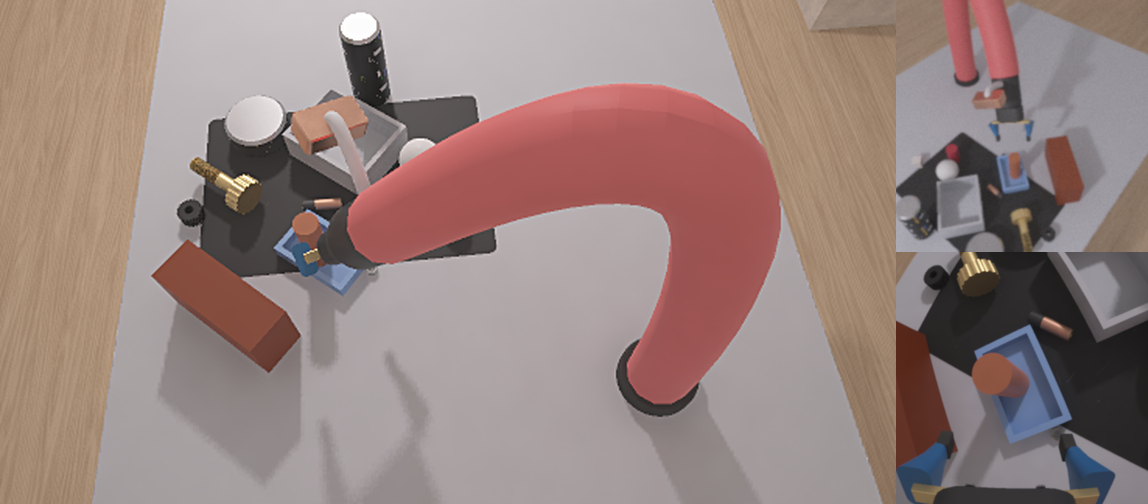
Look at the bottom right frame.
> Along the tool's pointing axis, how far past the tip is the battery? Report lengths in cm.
Along the tool axis, the battery sits beyond the tool tip by 11.2 centimeters.
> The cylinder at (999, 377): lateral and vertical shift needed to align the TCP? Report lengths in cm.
To line the gripper up with the cylinder at (999, 377), it should move 0.6 centimeters to the left and 3.8 centimeters up.
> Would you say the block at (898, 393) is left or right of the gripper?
In this image, the block at (898, 393) sits on the gripper's left.
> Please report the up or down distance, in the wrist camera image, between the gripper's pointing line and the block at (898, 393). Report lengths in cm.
The up/down offset of the block at (898, 393) from the tool axis, in the gripper's frame, is 1.0 centimeters up.
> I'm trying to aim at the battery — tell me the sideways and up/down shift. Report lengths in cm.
Aiming the tool tip at the battery without moving forward requires 4.5 centimeters to the right and 6.0 centimeters up.
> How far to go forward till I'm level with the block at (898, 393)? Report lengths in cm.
Depth-wise, along the approach, the block at (898, 393) lies in front of the fingers by 4.8 centimeters.
